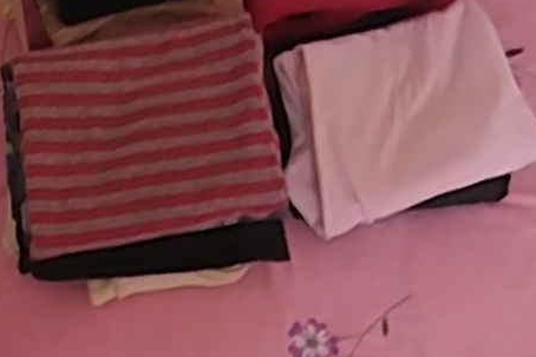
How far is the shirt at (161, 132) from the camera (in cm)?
74.3
